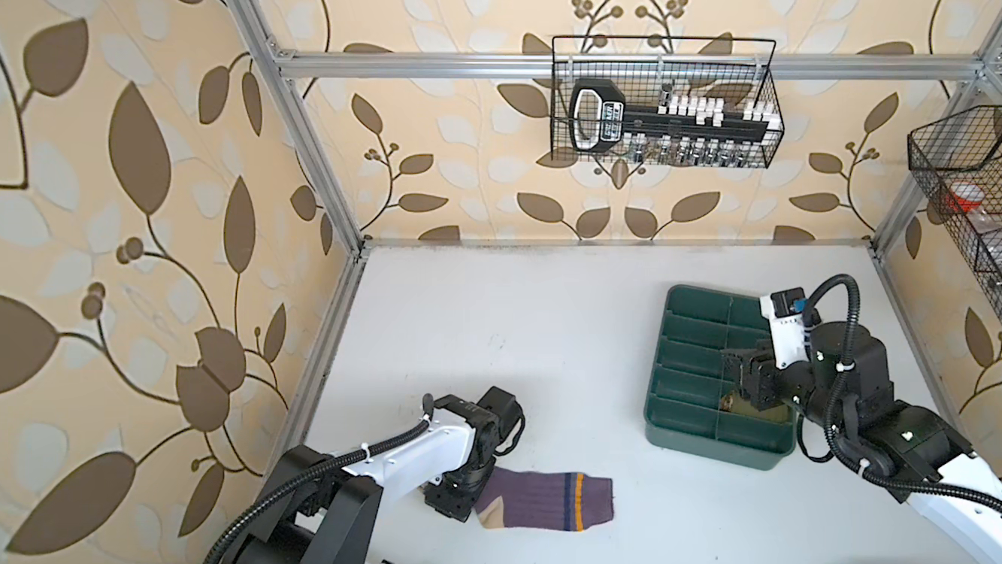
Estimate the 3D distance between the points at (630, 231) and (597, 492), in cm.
59.6
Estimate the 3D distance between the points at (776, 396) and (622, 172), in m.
0.608
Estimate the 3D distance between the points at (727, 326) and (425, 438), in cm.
61.1
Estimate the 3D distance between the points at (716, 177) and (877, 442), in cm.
72.2
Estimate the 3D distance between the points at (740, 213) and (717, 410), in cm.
49.1
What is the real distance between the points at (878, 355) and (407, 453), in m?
0.471
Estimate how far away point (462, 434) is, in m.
0.623
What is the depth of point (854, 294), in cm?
51.9
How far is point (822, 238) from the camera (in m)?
1.255
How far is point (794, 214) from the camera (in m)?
1.195
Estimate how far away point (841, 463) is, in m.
0.547
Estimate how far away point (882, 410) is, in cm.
55.7
